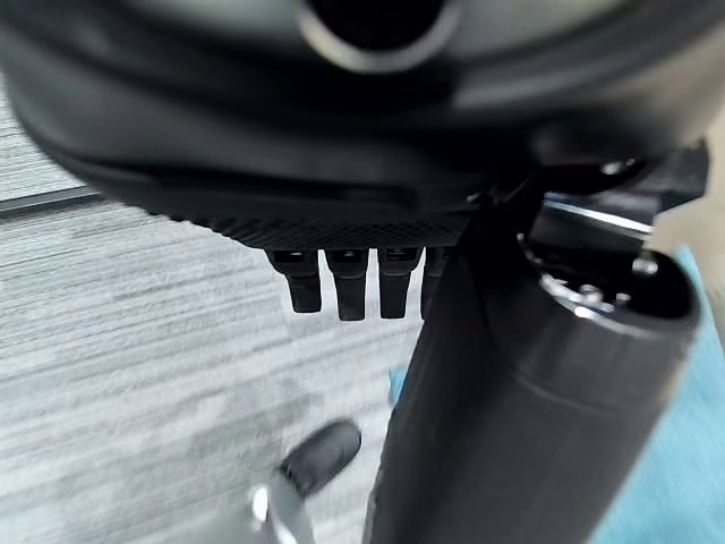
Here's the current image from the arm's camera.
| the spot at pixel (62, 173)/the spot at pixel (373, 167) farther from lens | the spot at pixel (62, 173) |
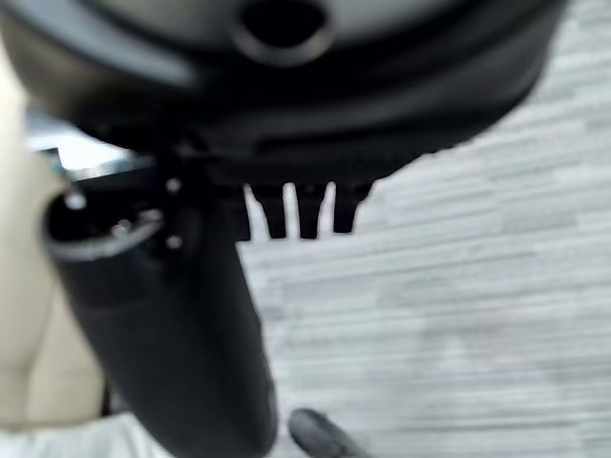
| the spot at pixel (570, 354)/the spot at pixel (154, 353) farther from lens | the spot at pixel (570, 354) |
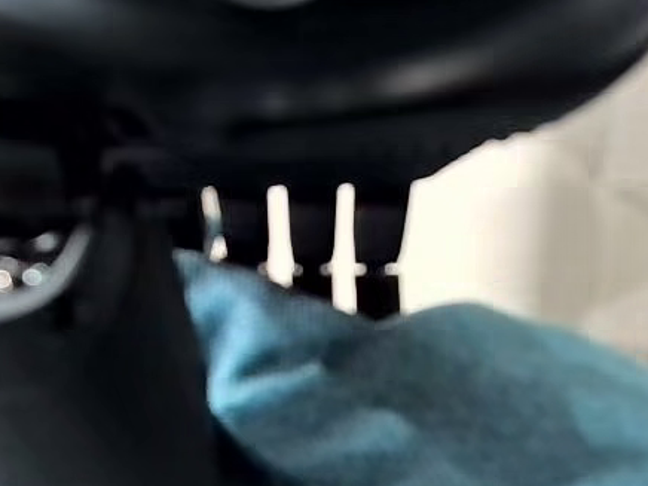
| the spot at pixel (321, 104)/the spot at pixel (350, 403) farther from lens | the spot at pixel (350, 403) |
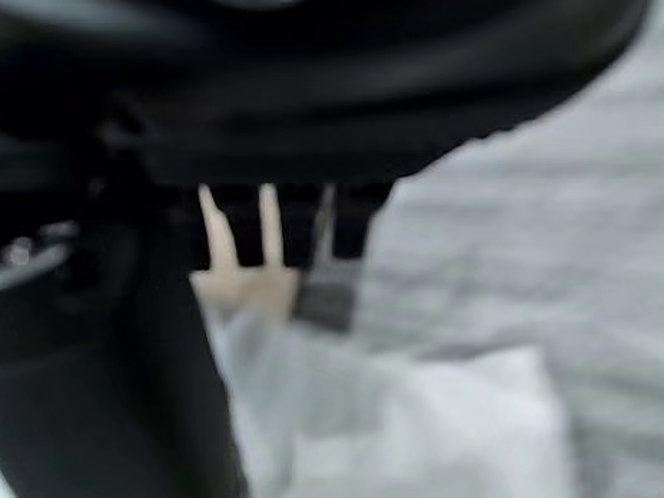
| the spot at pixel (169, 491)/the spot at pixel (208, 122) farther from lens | the spot at pixel (169, 491) |
